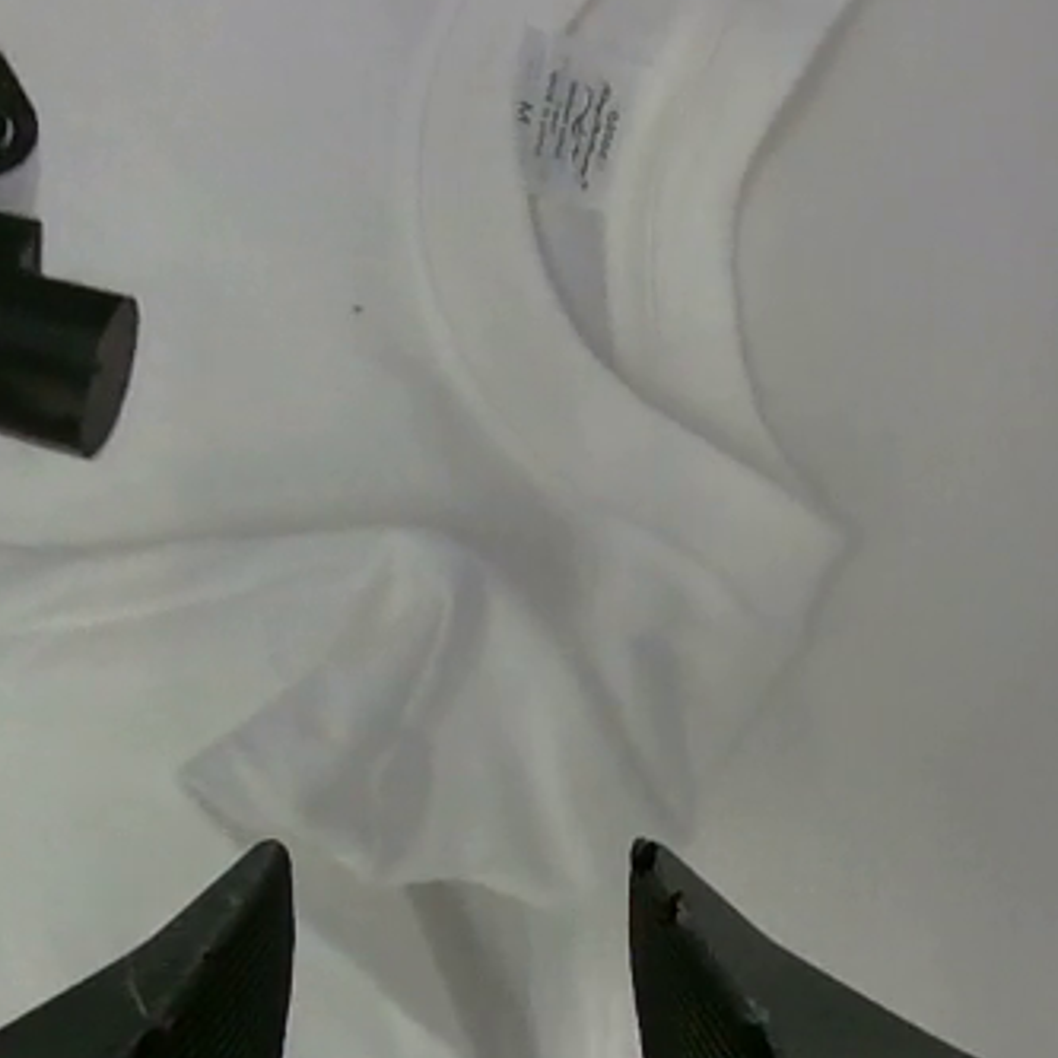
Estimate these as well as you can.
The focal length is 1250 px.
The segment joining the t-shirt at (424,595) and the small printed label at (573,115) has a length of 11.0cm.
